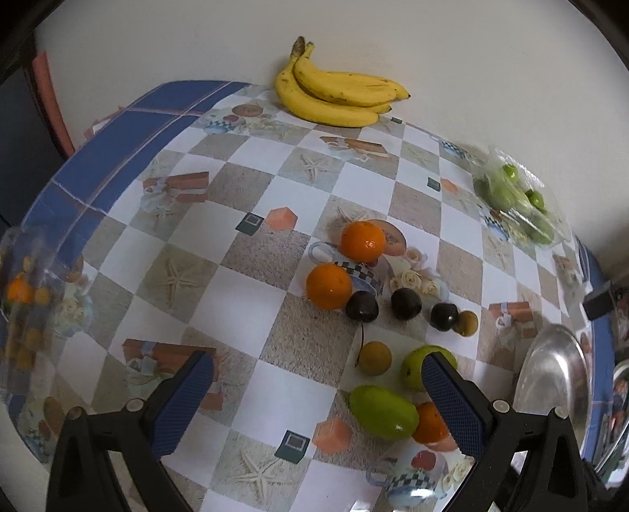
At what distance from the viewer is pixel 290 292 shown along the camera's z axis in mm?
212

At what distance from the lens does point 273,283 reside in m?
0.213

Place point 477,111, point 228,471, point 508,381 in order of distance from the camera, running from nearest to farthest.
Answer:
1. point 228,471
2. point 508,381
3. point 477,111

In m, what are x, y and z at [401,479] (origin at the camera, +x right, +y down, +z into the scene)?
(0.074, 0.183, 0.136)

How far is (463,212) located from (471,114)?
0.219m

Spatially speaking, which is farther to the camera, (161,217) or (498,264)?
(498,264)

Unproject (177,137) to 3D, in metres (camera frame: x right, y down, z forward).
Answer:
(-0.203, -0.182, 0.304)

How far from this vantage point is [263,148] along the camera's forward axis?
0.300 m

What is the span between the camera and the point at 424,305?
0.220m

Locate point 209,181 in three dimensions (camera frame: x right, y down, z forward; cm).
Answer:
(-12.0, -8.7, 26.3)

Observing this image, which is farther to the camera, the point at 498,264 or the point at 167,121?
the point at 167,121

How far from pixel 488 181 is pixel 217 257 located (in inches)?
15.22

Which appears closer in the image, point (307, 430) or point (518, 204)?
point (307, 430)

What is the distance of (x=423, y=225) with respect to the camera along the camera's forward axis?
0.267 metres

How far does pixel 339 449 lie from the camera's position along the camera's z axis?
149 mm

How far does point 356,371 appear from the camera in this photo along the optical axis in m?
0.184

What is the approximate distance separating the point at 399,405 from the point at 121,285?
10.50 inches

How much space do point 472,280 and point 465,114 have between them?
12.40 inches

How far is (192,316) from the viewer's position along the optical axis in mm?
189

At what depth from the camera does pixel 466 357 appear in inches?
7.81

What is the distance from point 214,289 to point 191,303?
0.079 ft

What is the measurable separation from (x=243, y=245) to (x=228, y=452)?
0.181 m

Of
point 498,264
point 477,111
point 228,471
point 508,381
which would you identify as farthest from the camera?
point 477,111
